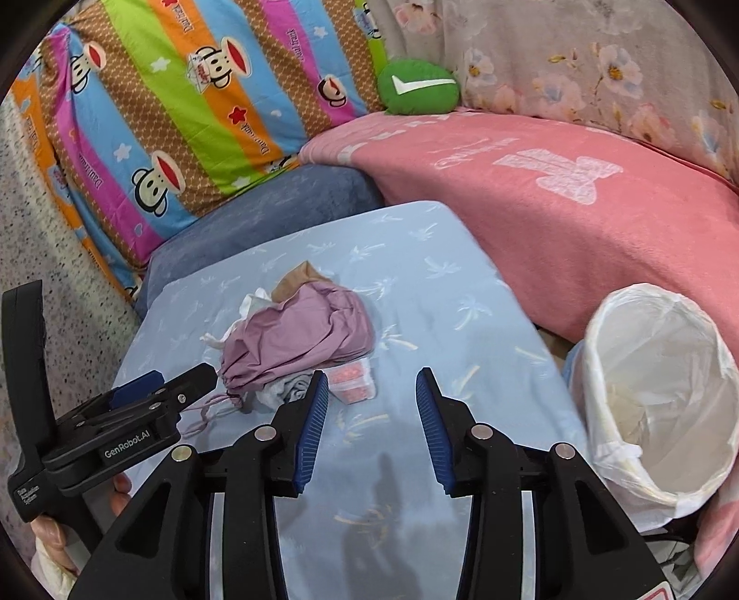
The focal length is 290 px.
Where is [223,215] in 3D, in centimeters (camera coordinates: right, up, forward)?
(-49.8, 32.0, 83.2)

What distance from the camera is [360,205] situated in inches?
30.95

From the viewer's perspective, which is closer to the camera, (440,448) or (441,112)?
(440,448)

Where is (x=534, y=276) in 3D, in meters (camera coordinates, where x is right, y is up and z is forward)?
(0.268, 0.056, 0.415)

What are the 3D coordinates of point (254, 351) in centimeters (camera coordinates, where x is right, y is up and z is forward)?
(-10.1, -3.5, 23.2)

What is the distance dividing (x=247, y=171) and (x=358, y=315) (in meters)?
0.909

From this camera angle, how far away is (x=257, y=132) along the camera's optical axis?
0.815 m

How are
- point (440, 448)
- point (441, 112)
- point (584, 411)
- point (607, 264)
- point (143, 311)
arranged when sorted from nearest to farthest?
point (440, 448) → point (584, 411) → point (607, 264) → point (143, 311) → point (441, 112)

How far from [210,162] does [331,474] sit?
99.6 cm

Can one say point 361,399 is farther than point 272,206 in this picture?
No

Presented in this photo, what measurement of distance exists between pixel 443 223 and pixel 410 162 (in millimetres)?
235

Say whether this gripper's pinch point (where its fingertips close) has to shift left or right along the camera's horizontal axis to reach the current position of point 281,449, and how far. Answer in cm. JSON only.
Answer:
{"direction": "left", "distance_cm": 2.8}

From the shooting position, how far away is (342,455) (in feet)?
0.705

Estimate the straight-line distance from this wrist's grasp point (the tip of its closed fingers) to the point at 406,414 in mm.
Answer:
116

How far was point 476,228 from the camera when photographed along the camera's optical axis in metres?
0.485

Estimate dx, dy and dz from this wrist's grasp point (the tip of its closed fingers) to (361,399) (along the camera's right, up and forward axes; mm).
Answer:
(-10, -43, 119)

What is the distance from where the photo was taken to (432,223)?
43.1cm

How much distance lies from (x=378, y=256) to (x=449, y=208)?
0.179 metres

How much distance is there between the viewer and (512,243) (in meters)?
0.429

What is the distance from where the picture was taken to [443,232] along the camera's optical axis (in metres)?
0.408

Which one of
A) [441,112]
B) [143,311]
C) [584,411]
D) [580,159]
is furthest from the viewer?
[441,112]

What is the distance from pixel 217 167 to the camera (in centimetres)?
79.8

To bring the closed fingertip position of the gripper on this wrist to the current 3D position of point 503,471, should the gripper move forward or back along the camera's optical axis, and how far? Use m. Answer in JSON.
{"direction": "back", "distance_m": 0.069}

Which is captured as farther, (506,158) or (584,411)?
(506,158)

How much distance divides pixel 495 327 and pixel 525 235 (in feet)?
0.725

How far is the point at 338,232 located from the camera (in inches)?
18.87

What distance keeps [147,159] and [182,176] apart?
0.151 metres
